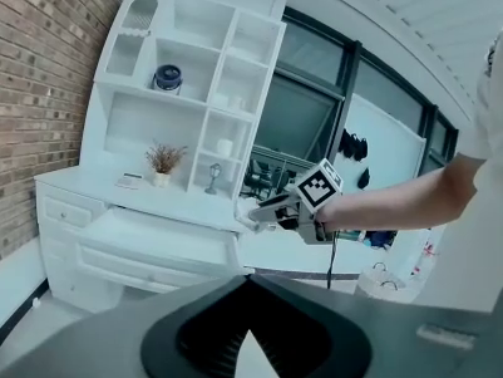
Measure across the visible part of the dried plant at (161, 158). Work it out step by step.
Actual size ≈ 20.0 cm
Edge pixels: (145, 156), (180, 161)
Size in pixels = √((180 − 145)² + (161 − 156)²) = 35 px
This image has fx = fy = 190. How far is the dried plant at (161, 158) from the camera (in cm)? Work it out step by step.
Distance from the camera = focal length × actual size ÷ size in pixels = 190 × 20.0 ÷ 35 = 108.6 cm
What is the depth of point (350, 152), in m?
1.882
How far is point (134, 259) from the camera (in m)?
0.494
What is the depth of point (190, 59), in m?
1.106
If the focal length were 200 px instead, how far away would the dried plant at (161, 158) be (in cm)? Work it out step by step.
Distance from the camera = focal length × actual size ÷ size in pixels = 200 × 20.0 ÷ 35 = 114.3 cm
